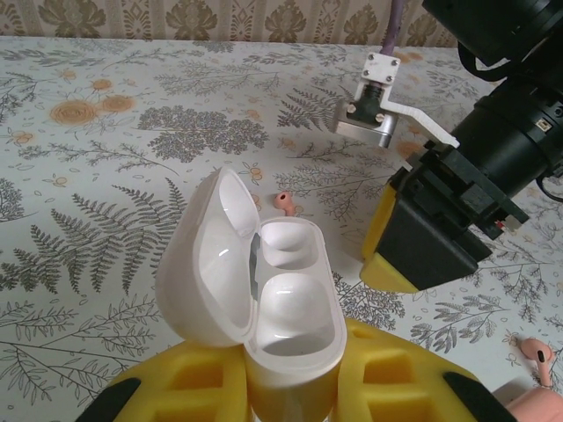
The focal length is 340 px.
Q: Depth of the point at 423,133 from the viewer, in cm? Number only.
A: 21.3
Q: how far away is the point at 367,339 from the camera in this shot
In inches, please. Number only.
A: 2.9
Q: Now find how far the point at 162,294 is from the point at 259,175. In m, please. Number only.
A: 0.273
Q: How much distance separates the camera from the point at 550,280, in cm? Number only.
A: 31.6
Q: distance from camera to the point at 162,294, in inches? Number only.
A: 2.4
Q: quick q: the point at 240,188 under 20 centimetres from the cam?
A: Yep.
